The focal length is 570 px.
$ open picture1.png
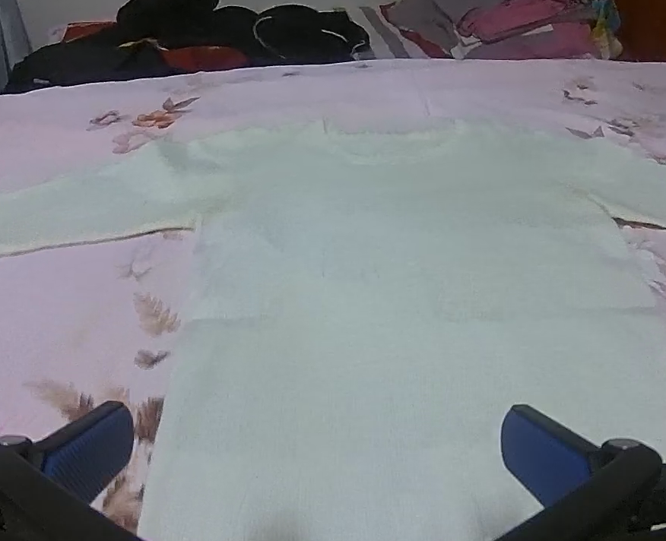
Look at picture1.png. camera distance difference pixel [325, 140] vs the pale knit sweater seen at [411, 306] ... 7.4 inches
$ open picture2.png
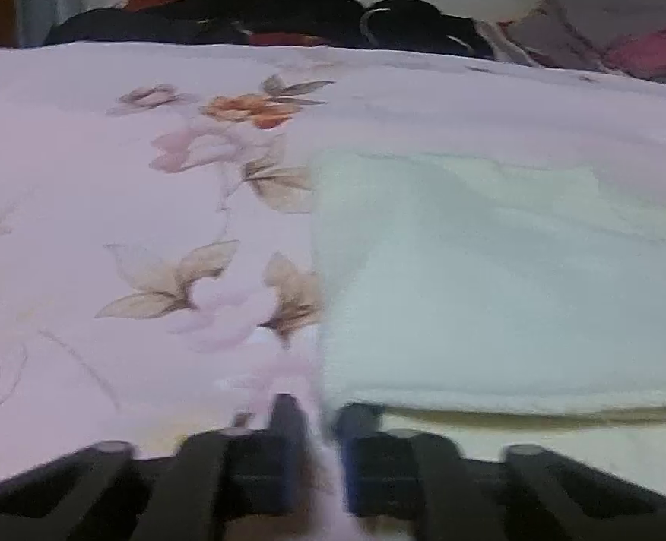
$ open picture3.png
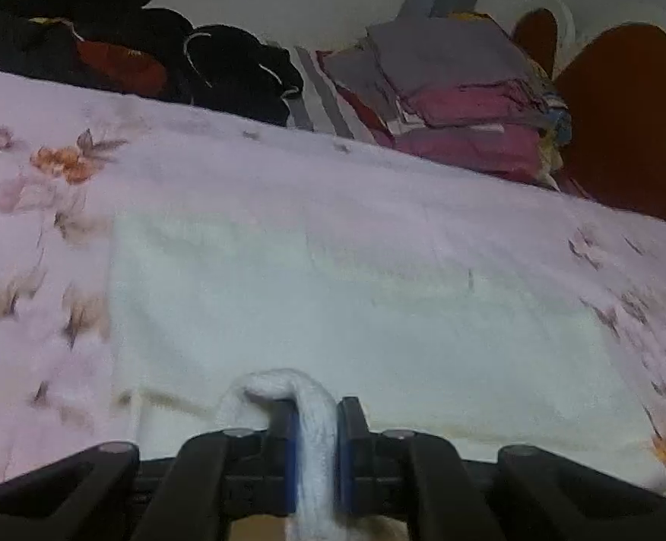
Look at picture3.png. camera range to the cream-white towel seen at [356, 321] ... 14.9 inches
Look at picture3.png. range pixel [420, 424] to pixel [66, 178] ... 11.7 inches
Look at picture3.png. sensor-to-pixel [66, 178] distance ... 14.9 inches
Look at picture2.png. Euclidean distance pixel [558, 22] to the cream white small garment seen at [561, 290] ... 61.2 inches
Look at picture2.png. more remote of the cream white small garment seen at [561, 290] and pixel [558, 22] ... Pixel [558, 22]
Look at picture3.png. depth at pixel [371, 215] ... 19.6 inches
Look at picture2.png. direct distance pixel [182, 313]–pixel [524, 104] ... 10.8 inches
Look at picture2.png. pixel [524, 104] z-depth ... 14.1 inches
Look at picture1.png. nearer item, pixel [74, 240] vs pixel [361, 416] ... Pixel [361, 416]
